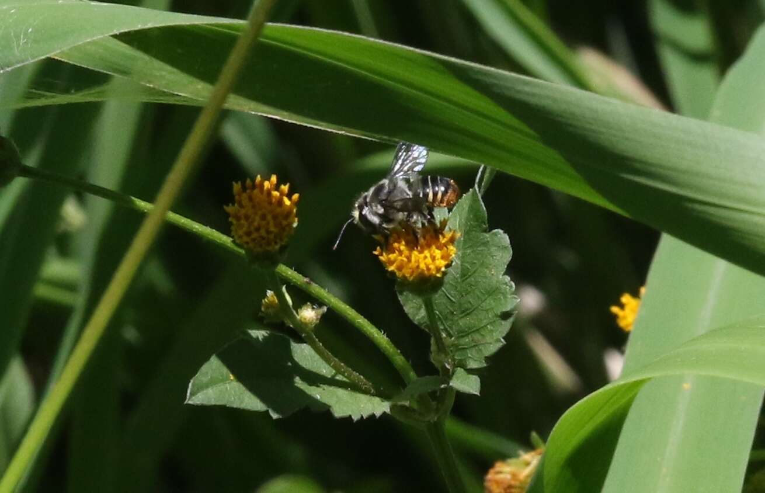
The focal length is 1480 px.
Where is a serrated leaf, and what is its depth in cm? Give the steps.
Location: (276, 381)
Edge pixels: (201, 368), (388, 403)
Apparent span = √((388 − 201)² + (403 − 368)²) = 190 px
Actual span ≈ 1.8 cm
Distance = focal length × actual span ÷ apparent span = 1480 × 1.8 ÷ 190 = 14.0 cm
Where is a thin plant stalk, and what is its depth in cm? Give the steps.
Location: (236, 250)
Edge pixels: (21, 167), (416, 376)
Apparent span = √((416 − 21)² + (376 − 167)²) = 447 px
Actual span ≈ 4.3 cm
Distance = focal length × actual span ÷ apparent span = 1480 × 4.3 ÷ 447 = 14.2 cm
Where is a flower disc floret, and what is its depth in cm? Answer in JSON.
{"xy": [417, 253], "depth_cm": 14.7}
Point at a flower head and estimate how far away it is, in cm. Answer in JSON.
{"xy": [262, 215], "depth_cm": 14.5}
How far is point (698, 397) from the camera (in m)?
0.161
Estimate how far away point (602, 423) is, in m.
0.152
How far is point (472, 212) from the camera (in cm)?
15.2
